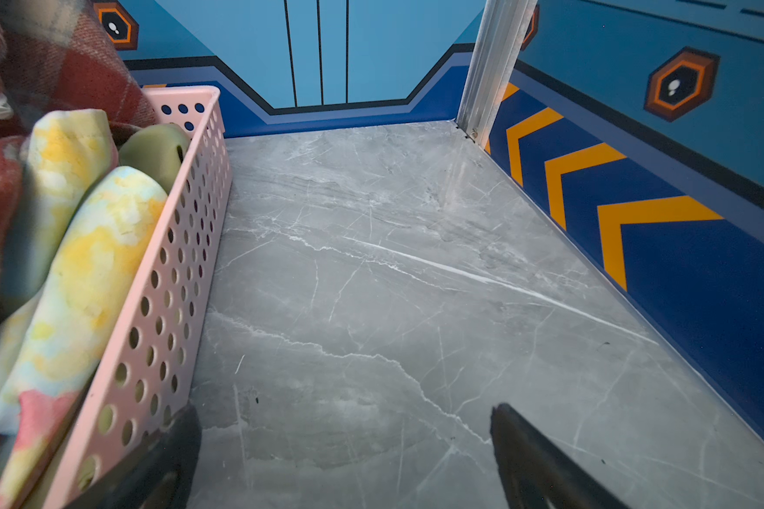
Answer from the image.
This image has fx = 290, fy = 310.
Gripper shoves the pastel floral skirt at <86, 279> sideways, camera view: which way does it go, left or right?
left
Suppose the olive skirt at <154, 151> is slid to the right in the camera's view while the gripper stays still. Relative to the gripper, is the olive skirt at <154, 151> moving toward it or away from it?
toward it
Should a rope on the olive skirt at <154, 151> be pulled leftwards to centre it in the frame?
no
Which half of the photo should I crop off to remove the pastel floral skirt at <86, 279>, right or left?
left
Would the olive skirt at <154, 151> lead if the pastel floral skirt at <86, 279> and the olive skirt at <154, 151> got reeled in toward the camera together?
no
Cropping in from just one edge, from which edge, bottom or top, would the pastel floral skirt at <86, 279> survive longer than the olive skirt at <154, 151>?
top
